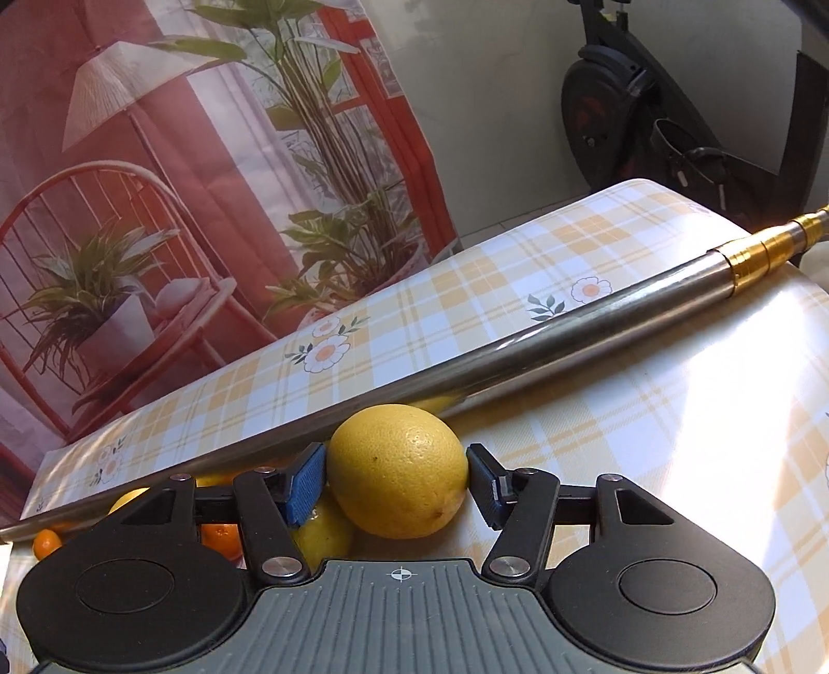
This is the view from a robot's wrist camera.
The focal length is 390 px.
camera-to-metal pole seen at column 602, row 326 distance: 170 mm
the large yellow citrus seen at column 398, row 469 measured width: 48 mm
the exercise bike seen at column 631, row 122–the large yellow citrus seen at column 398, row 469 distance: 929 mm
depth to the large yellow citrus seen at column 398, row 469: 119 mm
